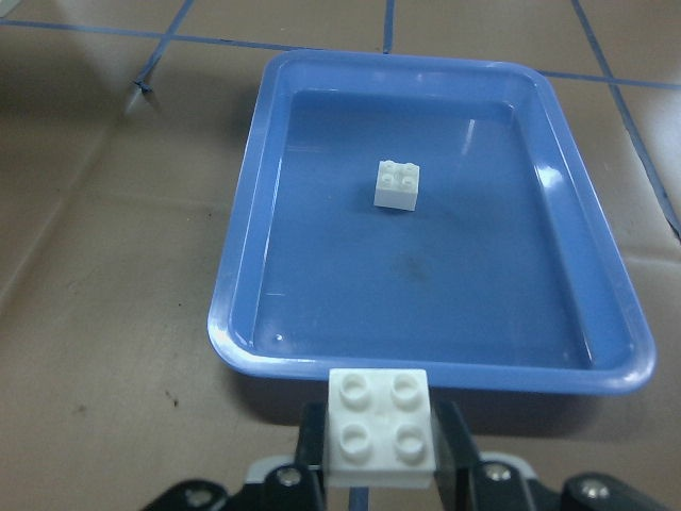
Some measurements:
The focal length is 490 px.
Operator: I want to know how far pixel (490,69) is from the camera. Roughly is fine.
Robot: 47 cm
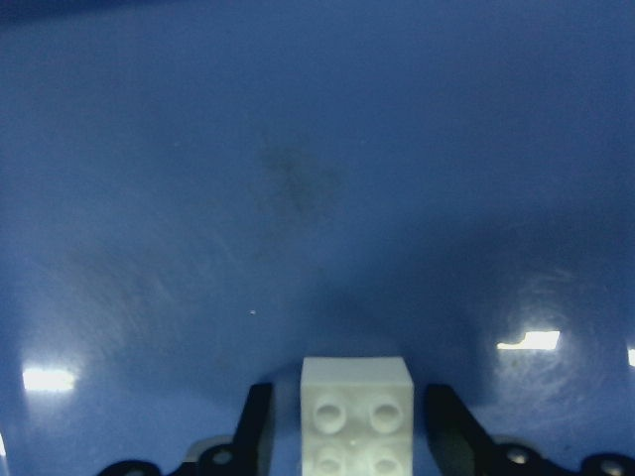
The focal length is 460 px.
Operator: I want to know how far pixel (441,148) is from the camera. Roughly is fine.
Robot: 14 cm
